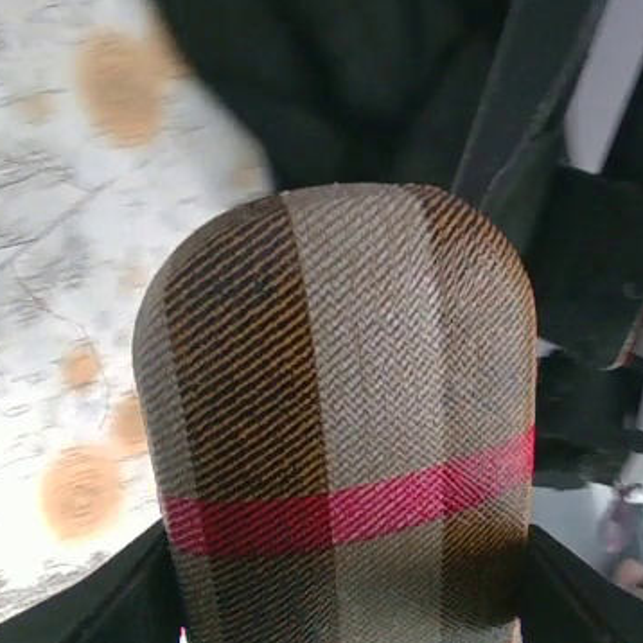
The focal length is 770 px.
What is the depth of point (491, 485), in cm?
11.8
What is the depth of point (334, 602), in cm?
11.3
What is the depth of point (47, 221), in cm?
30.2
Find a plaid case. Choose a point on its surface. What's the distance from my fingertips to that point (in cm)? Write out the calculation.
Where the fingertips would meet: pixel (355, 531), depth ≈ 14.9 cm
Plaid case: pixel (338, 361), depth ≈ 10.0 cm
Forward = object depth - fingertip depth = 10.0 - 14.9 = -4.9 cm
Right of the fingertips ≈ -0.1 cm
Down from the fingertips ≈ -2.8 cm
Distance = sqrt(forward^2 + right^2 + down^2) = sqrt((-4.9)^2 + (-0.1)^2 + (-2.8)^2) = 5.6 cm
